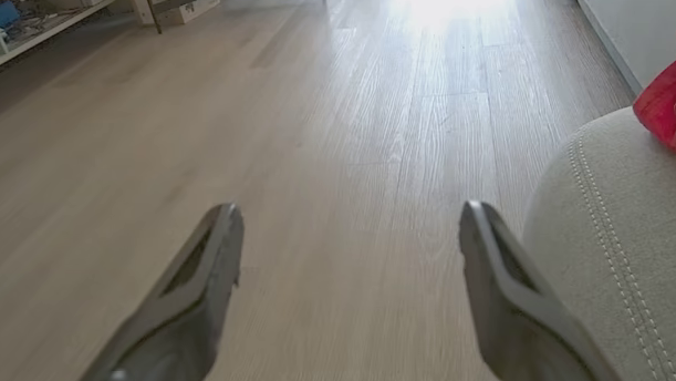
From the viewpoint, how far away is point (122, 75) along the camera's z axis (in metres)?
1.922

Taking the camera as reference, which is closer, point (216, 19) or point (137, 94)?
point (137, 94)

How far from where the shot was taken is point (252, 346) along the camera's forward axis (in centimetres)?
80.1

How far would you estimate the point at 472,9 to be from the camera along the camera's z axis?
1.841m

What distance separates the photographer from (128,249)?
1051mm

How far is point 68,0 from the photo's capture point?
212.1 centimetres

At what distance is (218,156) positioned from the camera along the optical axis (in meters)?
1.286

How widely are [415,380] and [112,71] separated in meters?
1.715

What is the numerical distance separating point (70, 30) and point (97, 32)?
23.5cm

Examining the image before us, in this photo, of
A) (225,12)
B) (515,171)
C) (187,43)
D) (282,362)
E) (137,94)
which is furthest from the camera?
(225,12)

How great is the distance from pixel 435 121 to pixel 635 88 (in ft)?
1.350

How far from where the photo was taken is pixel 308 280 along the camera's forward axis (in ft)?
2.919

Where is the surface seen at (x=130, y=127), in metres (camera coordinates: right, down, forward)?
(-0.578, -0.174, 1.531)

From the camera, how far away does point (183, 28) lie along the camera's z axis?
230.9cm

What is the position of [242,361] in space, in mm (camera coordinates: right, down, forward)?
(-129, 230, 780)

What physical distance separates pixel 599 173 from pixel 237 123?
1113 millimetres

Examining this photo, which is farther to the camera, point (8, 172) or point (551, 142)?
point (8, 172)

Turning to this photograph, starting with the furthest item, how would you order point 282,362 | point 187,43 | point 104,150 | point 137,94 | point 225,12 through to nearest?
point 225,12 → point 187,43 → point 137,94 → point 104,150 → point 282,362

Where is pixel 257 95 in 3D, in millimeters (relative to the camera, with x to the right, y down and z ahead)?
(-229, -268, 1549)

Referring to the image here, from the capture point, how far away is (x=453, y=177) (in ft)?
3.422

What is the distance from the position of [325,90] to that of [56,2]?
1.345 m

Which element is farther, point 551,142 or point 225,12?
point 225,12

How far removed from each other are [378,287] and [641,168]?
1.674 feet
